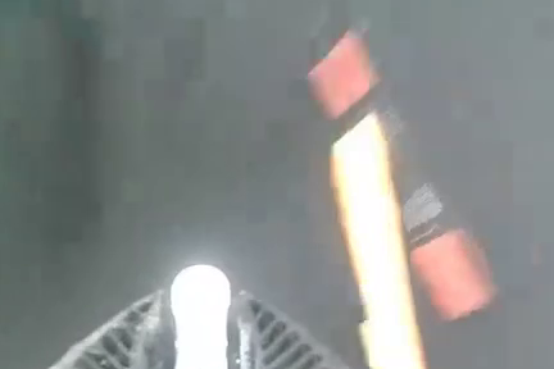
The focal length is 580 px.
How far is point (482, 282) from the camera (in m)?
0.310
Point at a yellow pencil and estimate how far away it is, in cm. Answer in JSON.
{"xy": [381, 308], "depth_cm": 29.0}
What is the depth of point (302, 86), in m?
0.297
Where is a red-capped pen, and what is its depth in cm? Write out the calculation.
Location: (439, 269)
Edge pixels: (329, 51), (476, 310)
Apparent span = sqrt((476 - 329)^2 + (310 - 51)^2) = 298 px
Physical span ≈ 15.7 cm
Distance = focal length * physical span / apparent span = 580 * 15.7 / 298 = 30.6 cm
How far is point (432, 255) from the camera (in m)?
0.304
